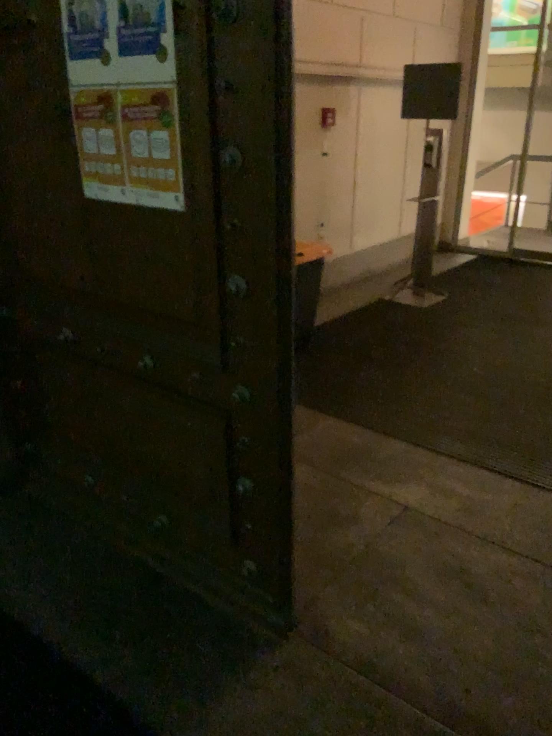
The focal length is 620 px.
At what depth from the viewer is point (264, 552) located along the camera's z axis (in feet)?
5.91

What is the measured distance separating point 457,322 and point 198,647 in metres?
3.44

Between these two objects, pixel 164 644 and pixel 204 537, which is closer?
pixel 164 644

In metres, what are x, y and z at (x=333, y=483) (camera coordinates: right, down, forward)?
(0.25, 0.52, 2.63)

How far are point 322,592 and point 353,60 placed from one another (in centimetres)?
432

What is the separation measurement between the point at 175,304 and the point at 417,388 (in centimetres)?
213

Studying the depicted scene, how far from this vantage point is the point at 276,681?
5.52 feet

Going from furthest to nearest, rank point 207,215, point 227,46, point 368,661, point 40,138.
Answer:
point 40,138, point 368,661, point 207,215, point 227,46

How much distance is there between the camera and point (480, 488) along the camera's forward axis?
259 centimetres

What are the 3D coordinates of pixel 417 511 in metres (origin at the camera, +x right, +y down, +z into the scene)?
(0.56, 0.60, 2.44)

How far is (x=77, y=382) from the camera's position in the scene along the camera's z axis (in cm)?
224

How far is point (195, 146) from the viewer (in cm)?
154

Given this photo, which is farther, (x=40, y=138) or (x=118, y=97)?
(x=40, y=138)

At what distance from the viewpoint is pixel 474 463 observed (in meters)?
2.79

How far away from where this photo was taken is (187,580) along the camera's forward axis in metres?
2.01

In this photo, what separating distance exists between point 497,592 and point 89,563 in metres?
1.39

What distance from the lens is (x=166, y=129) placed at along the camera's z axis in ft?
5.12

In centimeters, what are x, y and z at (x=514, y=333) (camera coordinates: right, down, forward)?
(172, -19, 441)

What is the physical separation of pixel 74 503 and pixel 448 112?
163 inches

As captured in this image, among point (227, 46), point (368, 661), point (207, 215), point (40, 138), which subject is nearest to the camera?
point (227, 46)

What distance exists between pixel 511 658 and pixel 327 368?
222 centimetres

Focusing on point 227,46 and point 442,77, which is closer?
point 227,46

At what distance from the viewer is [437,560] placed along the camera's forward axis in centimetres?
217
